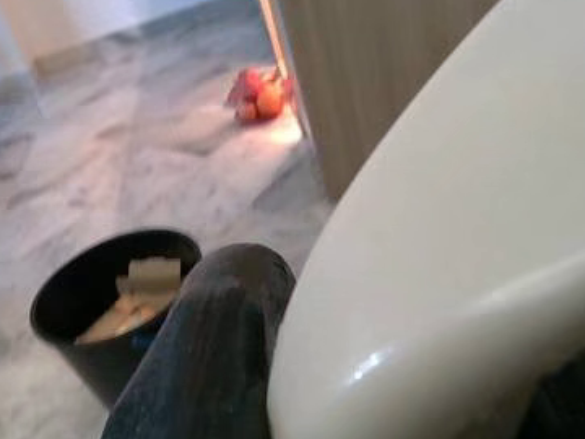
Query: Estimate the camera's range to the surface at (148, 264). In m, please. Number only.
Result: 1.103
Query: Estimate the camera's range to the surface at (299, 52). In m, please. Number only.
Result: 1.319
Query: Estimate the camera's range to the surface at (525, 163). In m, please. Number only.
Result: 0.065
